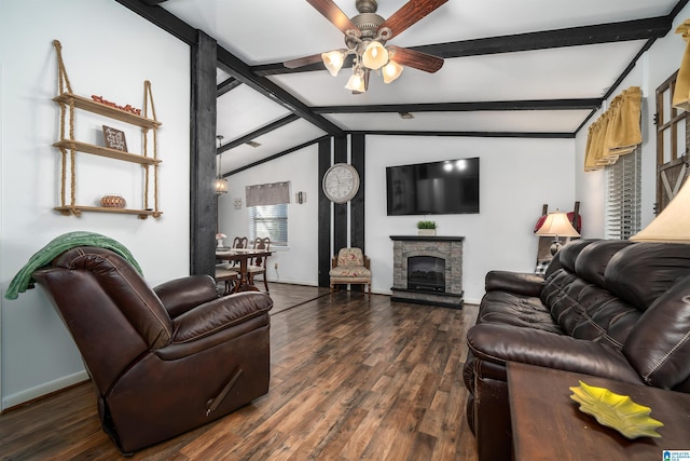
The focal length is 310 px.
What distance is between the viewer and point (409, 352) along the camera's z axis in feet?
8.79

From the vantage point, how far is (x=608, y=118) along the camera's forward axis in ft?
8.54

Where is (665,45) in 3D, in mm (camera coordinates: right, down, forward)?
(2143, -1232, 2061)

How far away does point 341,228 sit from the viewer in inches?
219

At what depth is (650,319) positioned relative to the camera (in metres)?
1.02

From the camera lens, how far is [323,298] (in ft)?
15.8

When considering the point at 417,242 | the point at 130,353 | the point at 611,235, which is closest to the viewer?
the point at 130,353

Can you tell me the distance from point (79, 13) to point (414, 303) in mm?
4501

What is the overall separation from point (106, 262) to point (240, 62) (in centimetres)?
270

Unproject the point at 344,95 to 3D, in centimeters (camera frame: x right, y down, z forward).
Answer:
(-1, -168, 385)

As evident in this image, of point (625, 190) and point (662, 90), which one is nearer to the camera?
point (662, 90)

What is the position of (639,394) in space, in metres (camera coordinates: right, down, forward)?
(0.80, 0.44, 0.84)

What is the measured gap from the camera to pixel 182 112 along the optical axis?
107 inches

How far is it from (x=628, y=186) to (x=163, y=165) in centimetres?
391

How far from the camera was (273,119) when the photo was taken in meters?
4.77

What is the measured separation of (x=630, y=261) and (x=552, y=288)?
1.02 metres

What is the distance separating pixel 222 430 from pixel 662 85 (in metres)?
3.44

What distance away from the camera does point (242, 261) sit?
4.20 metres

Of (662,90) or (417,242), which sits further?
(417,242)

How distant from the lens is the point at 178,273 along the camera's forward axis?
8.80ft

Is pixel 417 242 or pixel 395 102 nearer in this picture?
pixel 395 102

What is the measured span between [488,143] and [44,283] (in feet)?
15.8

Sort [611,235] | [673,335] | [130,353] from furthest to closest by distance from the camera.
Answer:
1. [611,235]
2. [130,353]
3. [673,335]
